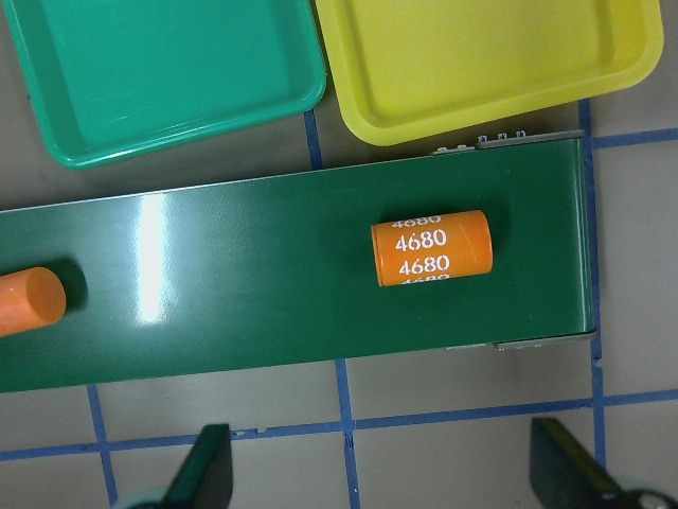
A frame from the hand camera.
Operator: The gripper's maximum opening is 2.3 inches. Is the orange cylinder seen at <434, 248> too wide to go between the fingers? Answer in JSON.
Robot: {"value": false}
Operator: In the picture, would the orange cylinder be moved right or left to get to the shallow green plastic tray seen at <130, 76>? Answer in JSON.
Robot: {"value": "left"}
Operator: From the orange cylinder, which vertical direction in the image leads to the shallow green plastic tray seen at <130, 76>? Say up or down. Answer in JSON.
Robot: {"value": "up"}
Operator: In this wrist-camera shot, is the shallow green plastic tray seen at <130, 76> to the right or the left of the shallow yellow plastic tray seen at <422, 68>? Answer in JSON.
Robot: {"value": "left"}
Operator: Regarding the picture, is the orange cylinder down or up from the shallow yellow plastic tray seen at <422, 68>? Answer in JSON.
Robot: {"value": "down"}
